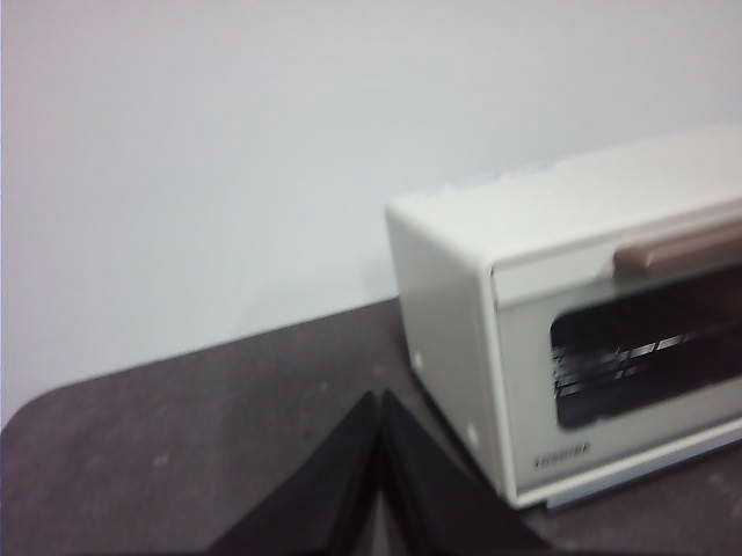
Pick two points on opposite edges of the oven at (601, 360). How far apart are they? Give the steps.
Physical size ≈ 26.6 cm
Edge pixels: (557, 162), (629, 479)
Size in the image = √((629 - 557)² + (479 - 162)²) = 325 px
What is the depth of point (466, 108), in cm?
71.6
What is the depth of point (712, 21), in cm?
73.9
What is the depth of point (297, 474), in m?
0.09
